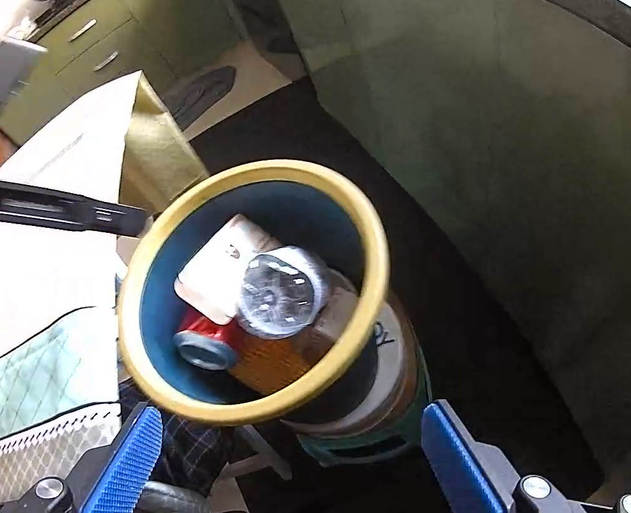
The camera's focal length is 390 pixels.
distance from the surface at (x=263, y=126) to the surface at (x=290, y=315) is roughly 1.285 meters
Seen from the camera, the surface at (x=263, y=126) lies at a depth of 1.422 meters.
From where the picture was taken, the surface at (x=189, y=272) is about 0.293 meters away.
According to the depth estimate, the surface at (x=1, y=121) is 1.418 meters from the camera.
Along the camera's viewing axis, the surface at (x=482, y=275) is 0.811 meters out.
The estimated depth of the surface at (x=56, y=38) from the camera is 1.315 meters.
